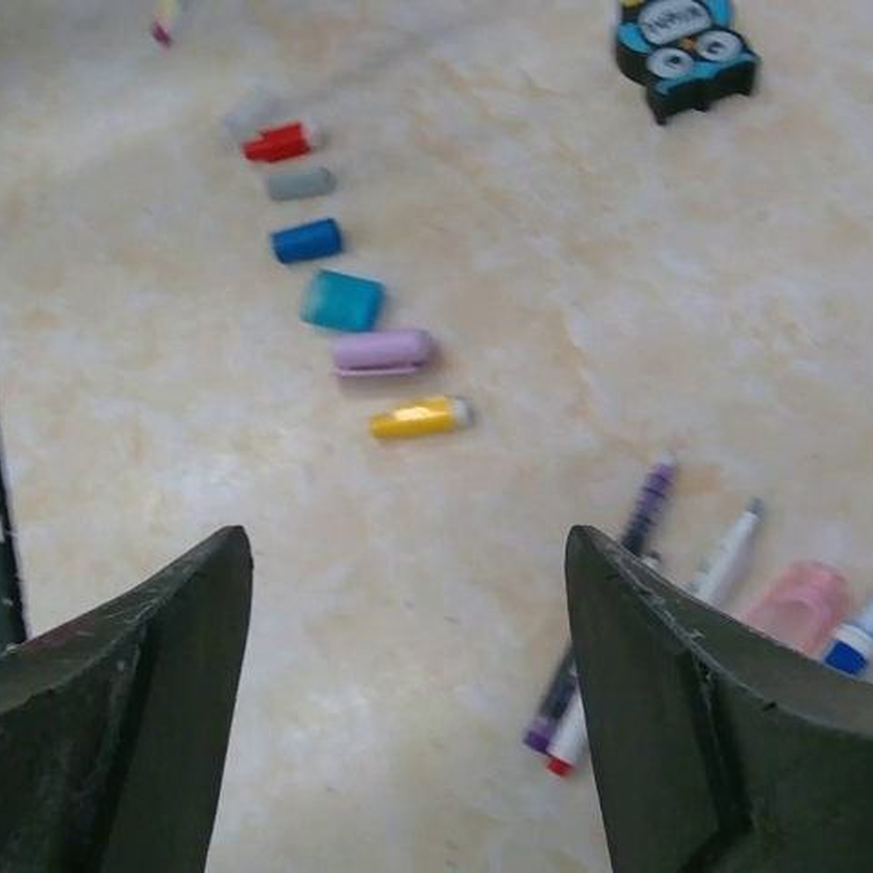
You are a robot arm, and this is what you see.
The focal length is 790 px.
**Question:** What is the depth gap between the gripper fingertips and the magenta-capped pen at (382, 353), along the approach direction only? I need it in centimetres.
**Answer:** Looks like 15.9 cm.

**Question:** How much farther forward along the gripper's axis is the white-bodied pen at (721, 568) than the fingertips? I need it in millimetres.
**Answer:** 65 mm ahead.

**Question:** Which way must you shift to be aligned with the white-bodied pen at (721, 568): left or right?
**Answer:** Hmm, right.

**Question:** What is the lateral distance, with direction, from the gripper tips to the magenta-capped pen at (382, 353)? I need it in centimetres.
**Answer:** It comes to 1.5 cm to the left.

